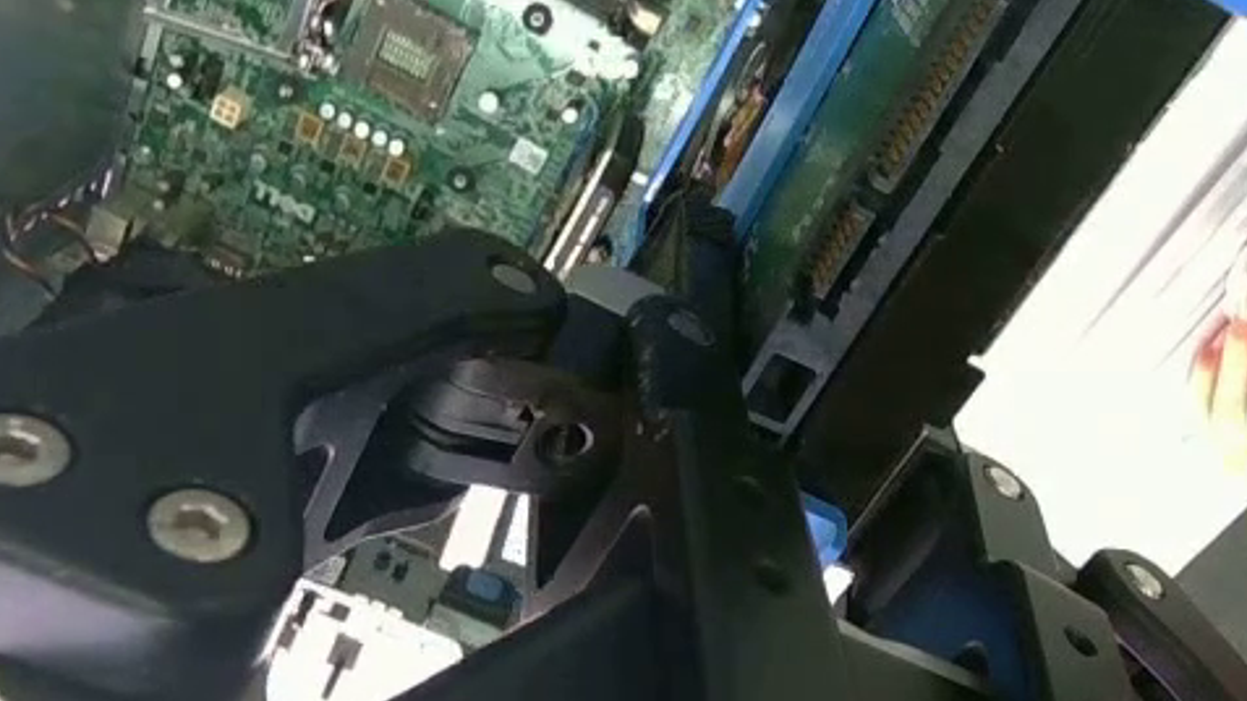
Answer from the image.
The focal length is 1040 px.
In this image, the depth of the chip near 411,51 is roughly 39.4 cm.
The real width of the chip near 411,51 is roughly 4.1 cm.
